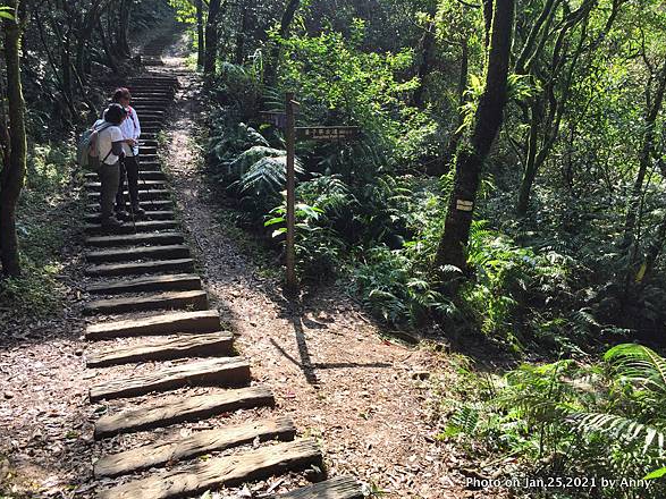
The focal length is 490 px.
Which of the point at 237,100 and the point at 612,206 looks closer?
the point at 612,206

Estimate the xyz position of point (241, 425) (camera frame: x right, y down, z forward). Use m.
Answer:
(-0.77, 1.48, 4.11)

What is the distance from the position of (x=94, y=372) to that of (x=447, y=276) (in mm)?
5019

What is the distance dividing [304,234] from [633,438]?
18.8 feet

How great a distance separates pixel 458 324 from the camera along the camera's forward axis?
7199 millimetres

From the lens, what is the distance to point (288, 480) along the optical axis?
3.65m

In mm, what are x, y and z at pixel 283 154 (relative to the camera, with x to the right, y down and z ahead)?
(-1085, -2058, 10612)

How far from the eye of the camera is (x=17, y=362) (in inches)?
187

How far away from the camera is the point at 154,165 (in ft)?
35.2

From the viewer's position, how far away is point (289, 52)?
13.3 m

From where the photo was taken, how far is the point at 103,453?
3.70 meters

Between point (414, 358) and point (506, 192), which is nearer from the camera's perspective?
point (414, 358)

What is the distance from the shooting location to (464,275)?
7.59 metres

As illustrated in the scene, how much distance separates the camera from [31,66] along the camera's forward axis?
12.2 metres

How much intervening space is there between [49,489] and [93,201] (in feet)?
22.0

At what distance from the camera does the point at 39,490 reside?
10.8 feet

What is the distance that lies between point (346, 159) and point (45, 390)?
25.8 feet

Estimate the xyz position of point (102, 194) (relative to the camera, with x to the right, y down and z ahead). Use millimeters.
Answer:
(-3683, -880, 7807)

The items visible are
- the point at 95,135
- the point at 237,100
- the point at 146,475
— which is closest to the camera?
the point at 146,475

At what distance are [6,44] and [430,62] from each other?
16796 mm

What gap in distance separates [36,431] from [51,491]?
73 centimetres

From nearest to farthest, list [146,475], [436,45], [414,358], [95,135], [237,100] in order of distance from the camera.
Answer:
[146,475] < [414,358] < [95,135] < [237,100] < [436,45]

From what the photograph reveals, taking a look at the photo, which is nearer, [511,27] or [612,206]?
[511,27]
